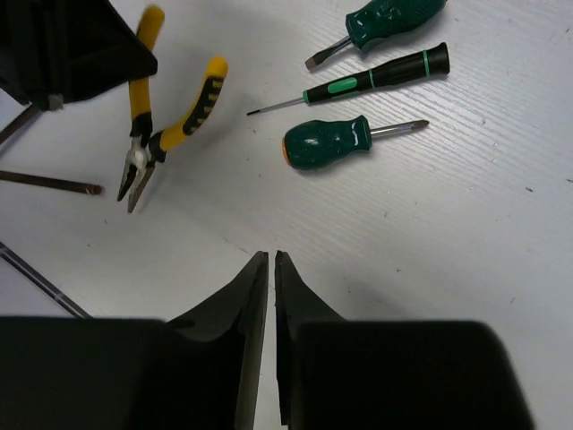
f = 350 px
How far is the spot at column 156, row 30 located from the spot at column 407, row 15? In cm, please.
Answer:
My estimate is 16.2 centimetres.
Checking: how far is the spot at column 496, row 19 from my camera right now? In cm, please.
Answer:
Around 21.8 centimetres.
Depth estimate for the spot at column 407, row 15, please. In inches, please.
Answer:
Its depth is about 8.3 inches.
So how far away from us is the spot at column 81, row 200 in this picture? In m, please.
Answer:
The depth is 0.350 metres.
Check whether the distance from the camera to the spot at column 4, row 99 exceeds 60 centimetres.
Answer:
Nope.
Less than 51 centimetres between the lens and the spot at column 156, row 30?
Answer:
Yep.
